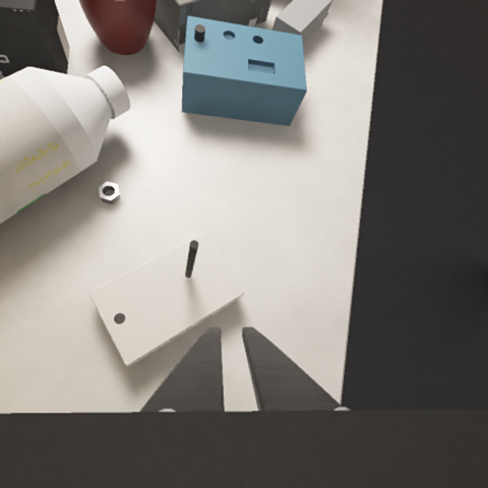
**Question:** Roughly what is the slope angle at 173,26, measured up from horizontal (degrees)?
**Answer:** approximately 90 deg

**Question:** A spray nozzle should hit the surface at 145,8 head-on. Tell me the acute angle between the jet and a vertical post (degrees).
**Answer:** approximately 86 deg

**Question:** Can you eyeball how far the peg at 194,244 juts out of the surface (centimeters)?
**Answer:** approximately 5.4 centimetres

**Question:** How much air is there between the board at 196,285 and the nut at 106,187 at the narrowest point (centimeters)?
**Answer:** approximately 5.3 centimetres

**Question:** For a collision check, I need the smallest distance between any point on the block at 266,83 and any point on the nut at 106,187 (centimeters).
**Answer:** approximately 8.5 centimetres

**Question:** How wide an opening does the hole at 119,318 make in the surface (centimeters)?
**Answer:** approximately 0.6 centimetres

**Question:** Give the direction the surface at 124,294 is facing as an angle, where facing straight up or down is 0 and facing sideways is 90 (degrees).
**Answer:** approximately 0 deg

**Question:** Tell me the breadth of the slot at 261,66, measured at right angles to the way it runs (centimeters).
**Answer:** approximately 1.1 centimetres

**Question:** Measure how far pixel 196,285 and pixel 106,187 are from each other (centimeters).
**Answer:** approximately 9.5 centimetres

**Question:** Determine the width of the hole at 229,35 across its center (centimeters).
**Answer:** approximately 0.9 centimetres

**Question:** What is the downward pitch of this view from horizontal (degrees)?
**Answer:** approximately 66 deg

